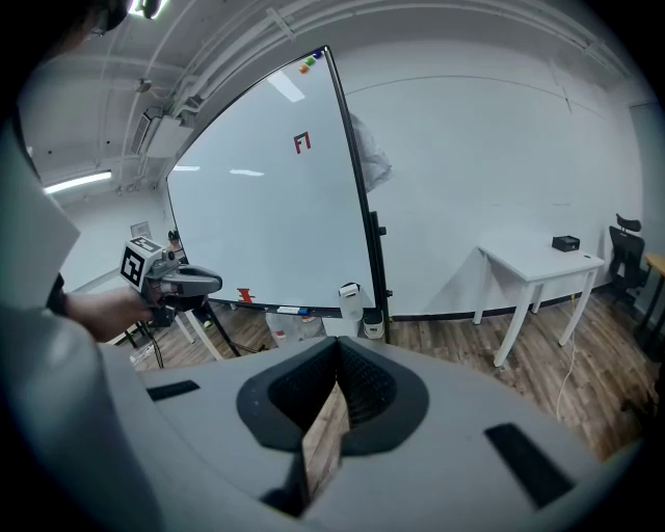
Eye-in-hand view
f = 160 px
The estimated depth of pixel (439, 289) from the camera is 49.2 inches.
Of pixel (293, 320) and pixel (355, 283), the shallower in depth is pixel (355, 283).
The scene depth at pixel (328, 283) is 21.2 inches.
The depth of pixel (283, 274) exceeds that of pixel (347, 392) by 20.0 inches.
The actual distance between pixel (355, 283) and pixel (347, 392) is close to 16.8 inches.
From the viewpoint of this photo, pixel (424, 151) is 36.9 inches away.
